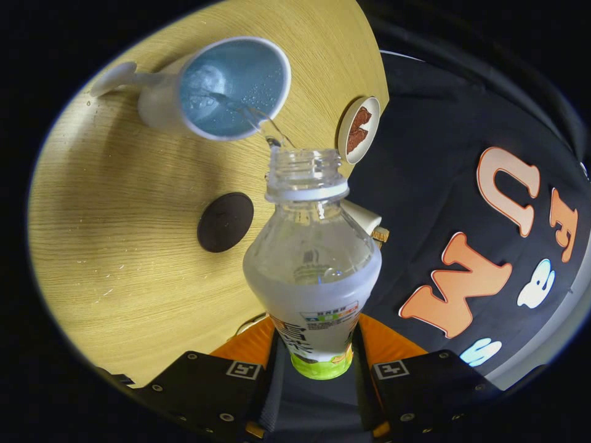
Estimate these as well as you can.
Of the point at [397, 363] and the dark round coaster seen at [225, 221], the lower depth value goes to the point at [397, 363].
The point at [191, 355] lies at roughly 2.7 inches from the camera.
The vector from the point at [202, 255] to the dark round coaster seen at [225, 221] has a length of 3.0 inches.
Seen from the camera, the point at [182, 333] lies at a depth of 13.9 inches.
